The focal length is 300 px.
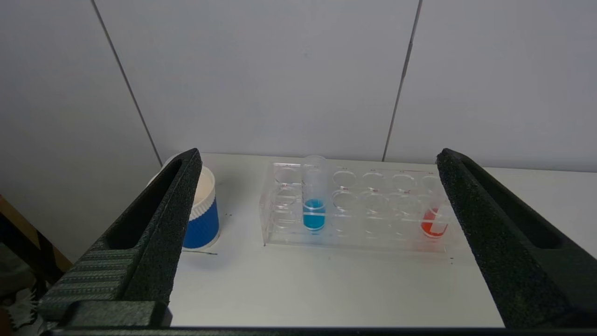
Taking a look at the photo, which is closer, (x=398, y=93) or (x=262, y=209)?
(x=262, y=209)

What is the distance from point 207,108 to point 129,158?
238 mm

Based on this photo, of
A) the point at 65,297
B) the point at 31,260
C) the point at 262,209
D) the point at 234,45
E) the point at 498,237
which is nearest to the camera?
the point at 65,297

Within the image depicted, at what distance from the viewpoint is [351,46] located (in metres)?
0.40

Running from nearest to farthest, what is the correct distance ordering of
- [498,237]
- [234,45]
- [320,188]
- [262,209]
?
[498,237] < [320,188] < [262,209] < [234,45]

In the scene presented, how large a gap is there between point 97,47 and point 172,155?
20.7 cm

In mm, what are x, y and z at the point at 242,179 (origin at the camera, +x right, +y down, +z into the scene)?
(-89, 23, 503)

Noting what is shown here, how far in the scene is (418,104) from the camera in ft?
1.46

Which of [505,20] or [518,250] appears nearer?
[518,250]

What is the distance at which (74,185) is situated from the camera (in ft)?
2.22

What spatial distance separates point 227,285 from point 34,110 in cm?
47.6

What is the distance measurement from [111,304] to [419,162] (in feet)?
1.73

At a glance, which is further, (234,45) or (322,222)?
(234,45)

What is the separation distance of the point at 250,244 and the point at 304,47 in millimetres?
275

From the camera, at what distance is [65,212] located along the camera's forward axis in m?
0.76

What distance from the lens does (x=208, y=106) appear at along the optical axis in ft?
1.57

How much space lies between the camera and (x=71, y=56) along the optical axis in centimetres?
44.3

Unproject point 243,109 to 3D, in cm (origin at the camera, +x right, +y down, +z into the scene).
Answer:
(-8.3, -8.9, 47.8)

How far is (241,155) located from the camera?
543 millimetres

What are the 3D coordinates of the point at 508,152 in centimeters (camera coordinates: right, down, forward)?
(35.2, -2.2, 49.2)

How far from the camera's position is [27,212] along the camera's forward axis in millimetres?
768

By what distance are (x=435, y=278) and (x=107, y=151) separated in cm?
61.0

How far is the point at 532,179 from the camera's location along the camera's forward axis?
48.9 centimetres
